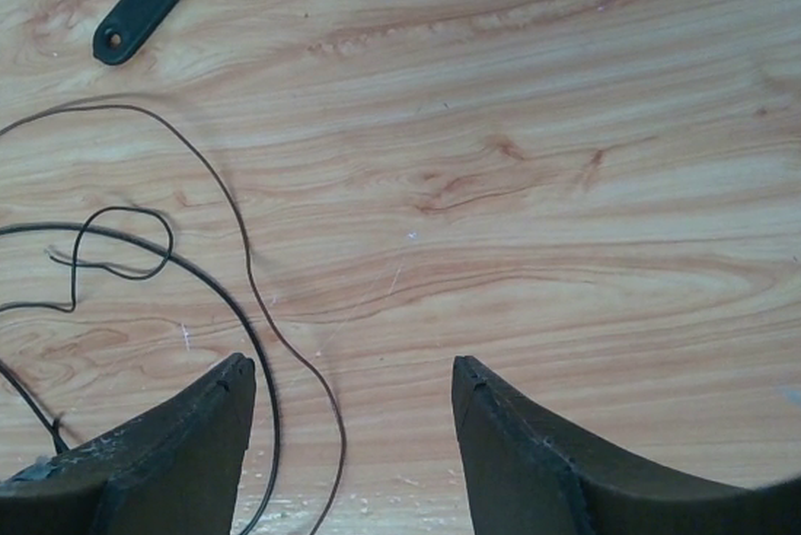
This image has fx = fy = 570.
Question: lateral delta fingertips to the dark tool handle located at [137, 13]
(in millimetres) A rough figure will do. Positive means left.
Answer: 105

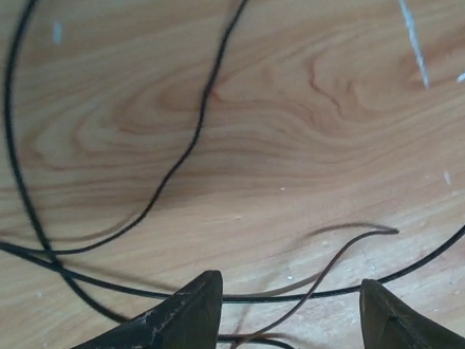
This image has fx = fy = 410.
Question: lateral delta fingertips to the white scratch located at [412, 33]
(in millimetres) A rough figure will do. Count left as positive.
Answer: -50

